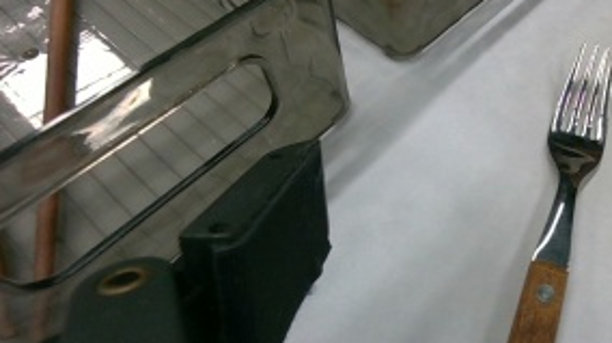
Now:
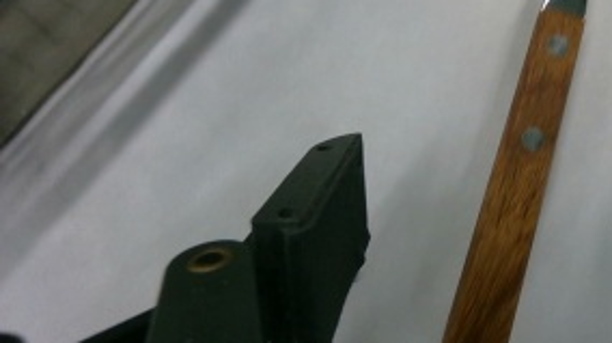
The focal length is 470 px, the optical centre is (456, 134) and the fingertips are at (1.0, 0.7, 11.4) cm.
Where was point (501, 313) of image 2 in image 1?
out of view
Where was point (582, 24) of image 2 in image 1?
[567, 274]
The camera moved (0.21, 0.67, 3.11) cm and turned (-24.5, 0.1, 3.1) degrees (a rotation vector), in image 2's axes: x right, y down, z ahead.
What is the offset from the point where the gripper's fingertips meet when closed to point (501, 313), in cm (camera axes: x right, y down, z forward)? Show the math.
Same point in image 1: out of view, so can't triangulate
Estimated depth ≈ 12.0 cm
Right of the camera = (x - centre x) × depth / focal length = (501 - 456) × 12.0 / 470 = 1.1 cm
Down from the camera = (y - centre y) × depth / focal length = (313 - 134) × 12.0 / 470 = 4.6 cm
Offset = (right, down, depth) - fingertips = (1.1, 4.6, 12.0) - (1.0, 0.7, 11.4) = (0.1, 3.9, 0.6) cm
Between the fingers? no
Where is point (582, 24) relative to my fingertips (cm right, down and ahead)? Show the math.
Same point in image 1: (567, 274)
Lens distortion: small
Without the rotation = (567, 274) rotated by (24.5, -0.1, -3.1) degrees = (565, 63)
Parallax in y = 63 - 24 = 39 px
Pixels from centre = 63 - 134 = -71 px
Depth = (focal length × move down - pixels from centre × move ahead) / parallax = (470 × 0.67 - (-71) × 3.11) / 39 = (314.9 - (-220.81)) / 39 = 535.71 / 39 = 13.7 cm
Right of the camera = (x - centre x) × depth / focal length = (582 - 456) × 13.7 / 470 = 3.7 cm
Down from the camera = (y - centre y) × depth / focal length = (24 - 134) × 13.7 / 470 = -3.2 cm
Offset = (right, down, depth) - fingertips = (3.7, -3.2, 13.7) - (1.0, 0.7, 11.4) = (2.7, -3.9, 2.3) cm
Between the fingers? no
